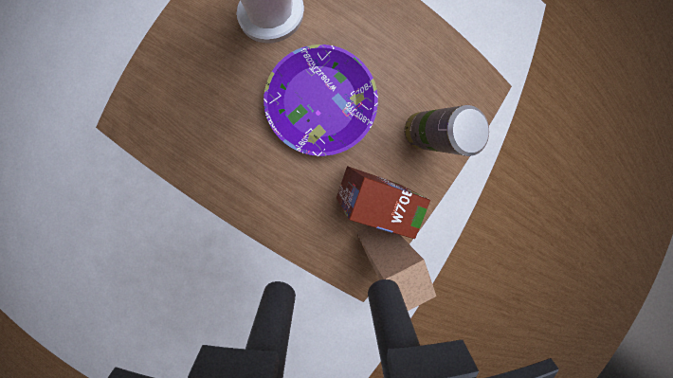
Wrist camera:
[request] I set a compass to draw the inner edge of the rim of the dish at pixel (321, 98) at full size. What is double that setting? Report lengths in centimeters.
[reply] 13.4 cm
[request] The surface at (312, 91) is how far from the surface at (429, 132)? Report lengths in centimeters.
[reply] 16.1 cm
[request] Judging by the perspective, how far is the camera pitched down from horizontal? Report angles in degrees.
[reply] 77°
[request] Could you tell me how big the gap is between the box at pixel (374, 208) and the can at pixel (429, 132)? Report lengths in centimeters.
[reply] 5.7 cm
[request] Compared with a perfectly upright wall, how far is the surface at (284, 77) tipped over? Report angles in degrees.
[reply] 40°
